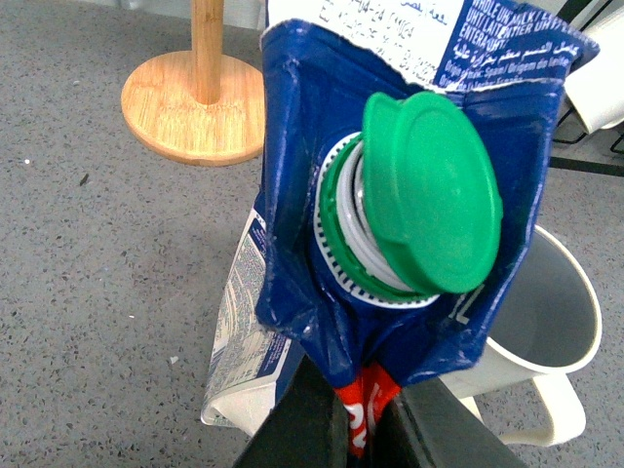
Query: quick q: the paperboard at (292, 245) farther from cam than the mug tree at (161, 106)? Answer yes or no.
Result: no
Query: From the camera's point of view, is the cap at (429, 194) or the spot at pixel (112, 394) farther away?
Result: the spot at pixel (112, 394)
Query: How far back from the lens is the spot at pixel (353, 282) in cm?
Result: about 6.5 centimetres
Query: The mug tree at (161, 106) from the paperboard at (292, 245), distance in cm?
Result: about 28.4 centimetres
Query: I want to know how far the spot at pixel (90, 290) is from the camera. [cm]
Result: about 22.5 centimetres
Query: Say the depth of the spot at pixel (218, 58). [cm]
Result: about 28.8 centimetres
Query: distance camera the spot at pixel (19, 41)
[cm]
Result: about 32.3 centimetres
